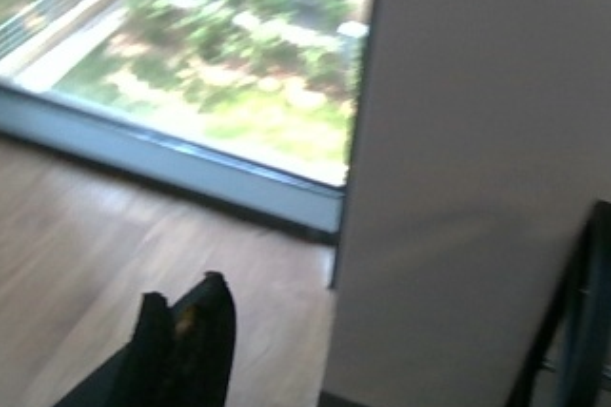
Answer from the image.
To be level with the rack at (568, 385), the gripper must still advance 23 centimeters.
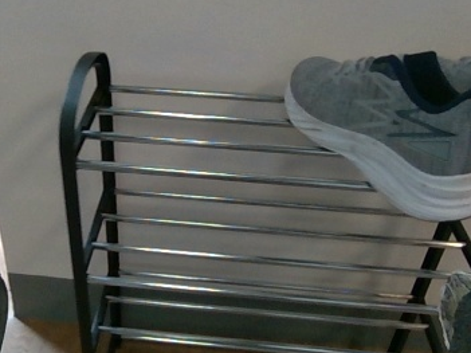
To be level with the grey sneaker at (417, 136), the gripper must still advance 29 centimeters.
